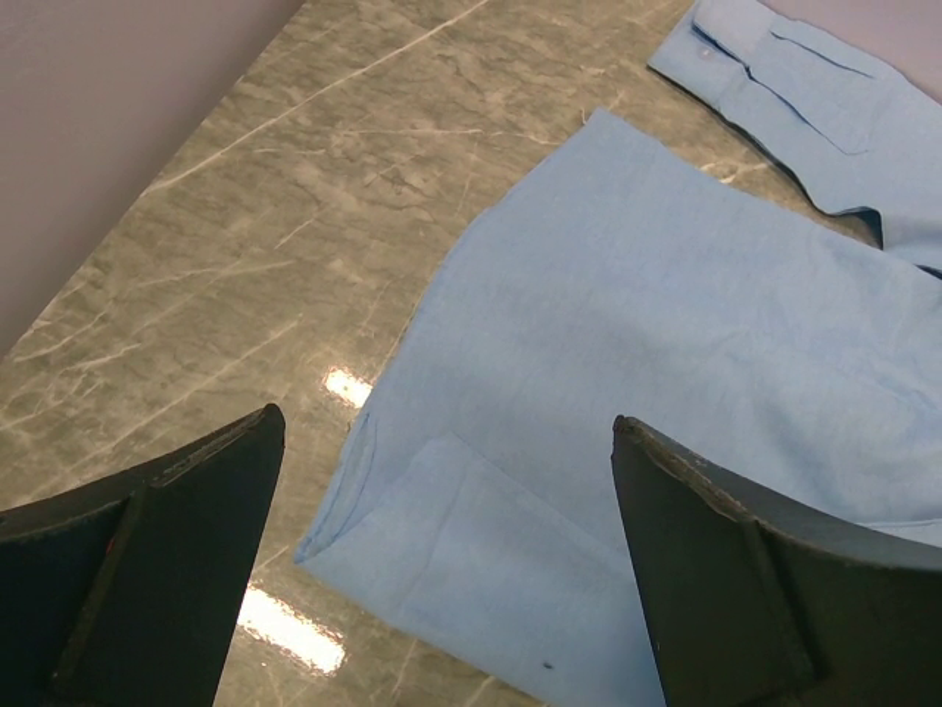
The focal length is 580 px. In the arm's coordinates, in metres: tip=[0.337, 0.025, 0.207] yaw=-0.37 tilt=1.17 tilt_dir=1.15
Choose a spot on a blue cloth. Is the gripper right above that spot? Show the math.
Blue cloth: at (832, 111)
Where the gripper would land: (420, 481)
Gap right in the picture ~ 0.293 m
Gap up in the picture ~ 0.270 m
Picture right, in the arm's axes = (cos(yaw), sin(yaw)) = (cos(-0.37), sin(-0.37)) = (0.932, -0.362)
Picture up, in the arm's axes = (-sin(yaw), cos(yaw)) = (0.362, 0.932)
Move = gap right * picture right + gap up * picture up = 0.293 * (0.932, -0.362) + 0.270 * (0.362, 0.932) = (0.371, 0.146) m
Target = tip + move = (0.337, 0.025) + (0.371, 0.146) = (0.708, 0.171) m
Distance to move = sqrt(0.371**2 + 0.146**2) = 0.399 m
Lined up (within 0.02 m)? 0.399 >= 0.02, so no
